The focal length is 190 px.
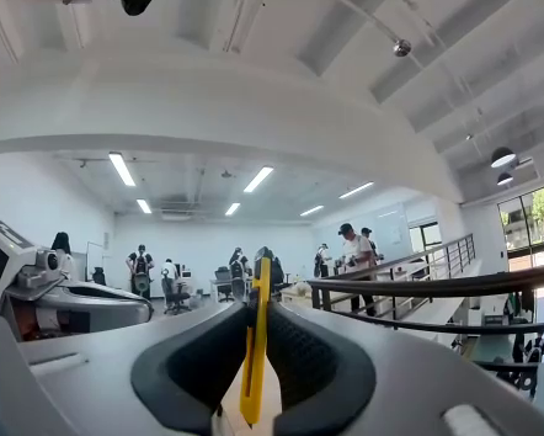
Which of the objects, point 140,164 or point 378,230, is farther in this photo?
point 378,230

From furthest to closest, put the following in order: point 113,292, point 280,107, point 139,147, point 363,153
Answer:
point 363,153 > point 280,107 > point 139,147 > point 113,292

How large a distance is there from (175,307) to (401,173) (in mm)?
5554

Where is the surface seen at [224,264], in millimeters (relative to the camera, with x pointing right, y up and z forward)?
(-1477, -1468, 5669)

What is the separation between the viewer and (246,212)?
6.031 m

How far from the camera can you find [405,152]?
2945mm

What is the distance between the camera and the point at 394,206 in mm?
5009

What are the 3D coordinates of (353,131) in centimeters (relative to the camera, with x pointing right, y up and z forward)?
(110.6, 114.0, 225.3)

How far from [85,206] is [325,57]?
18.834 feet

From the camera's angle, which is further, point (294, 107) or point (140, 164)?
point (140, 164)

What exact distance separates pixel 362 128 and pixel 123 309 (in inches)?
117.94

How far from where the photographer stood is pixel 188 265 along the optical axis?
520.6 centimetres

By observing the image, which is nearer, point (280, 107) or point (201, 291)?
point (280, 107)

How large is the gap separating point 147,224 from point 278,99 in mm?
5233

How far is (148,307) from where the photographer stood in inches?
6.14

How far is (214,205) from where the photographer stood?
18.753ft

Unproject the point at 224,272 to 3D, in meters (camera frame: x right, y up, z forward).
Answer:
(-1.391, -1.642, 5.323)

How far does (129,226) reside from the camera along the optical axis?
15.575ft

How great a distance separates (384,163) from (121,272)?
6.894 meters

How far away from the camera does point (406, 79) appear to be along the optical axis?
7.438 ft

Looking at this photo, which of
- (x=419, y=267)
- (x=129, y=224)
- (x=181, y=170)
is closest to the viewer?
(x=419, y=267)

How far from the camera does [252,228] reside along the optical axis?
6.068 meters

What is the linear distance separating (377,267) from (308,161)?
56.89 inches
